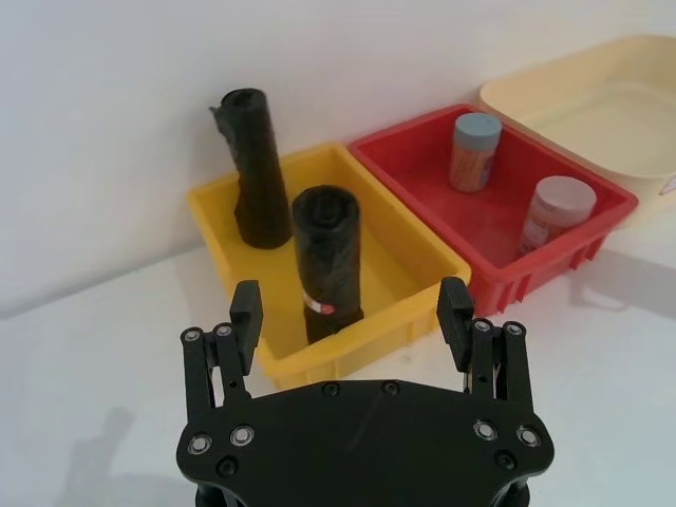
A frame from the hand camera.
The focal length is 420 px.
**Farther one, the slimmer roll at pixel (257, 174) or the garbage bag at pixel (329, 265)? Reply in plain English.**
I'd go with the slimmer roll.

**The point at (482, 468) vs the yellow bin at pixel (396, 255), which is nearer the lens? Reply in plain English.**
The point at (482, 468), by the look of it.

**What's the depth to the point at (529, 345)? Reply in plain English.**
The point at (529, 345) sits about 37.1 cm away.

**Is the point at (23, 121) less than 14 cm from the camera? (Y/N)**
N.

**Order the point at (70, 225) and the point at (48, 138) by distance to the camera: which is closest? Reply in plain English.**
The nearer one is the point at (48, 138).

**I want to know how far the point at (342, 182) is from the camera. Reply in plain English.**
About 48.6 cm from the camera.

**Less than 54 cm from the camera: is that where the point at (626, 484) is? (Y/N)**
Y.

